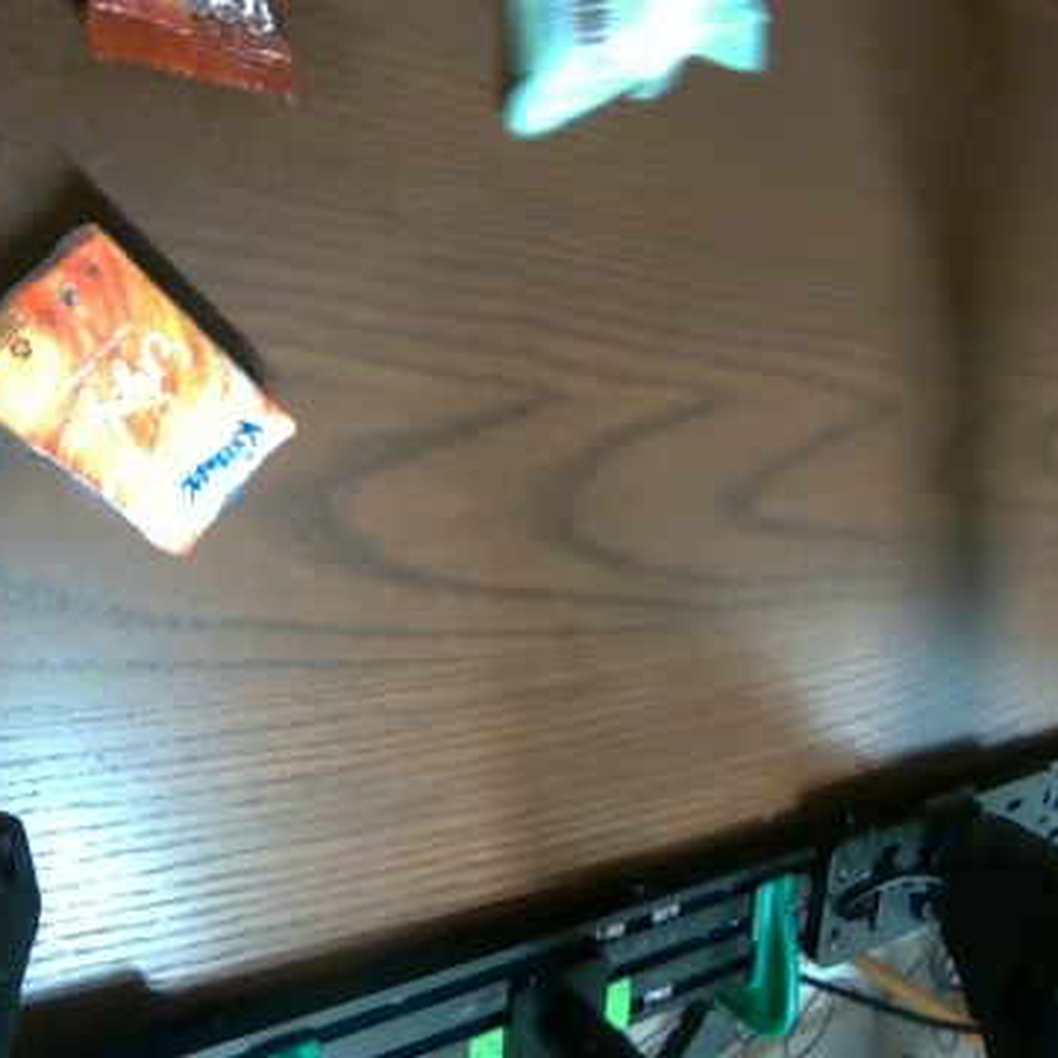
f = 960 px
the orange box how wide
Answer in cm. 4.7
Give me the longest visible dimension of the orange box. Answer in cm. 7.2
I'd like the distance from the camera to the orange box. Answer in cm. 23.3
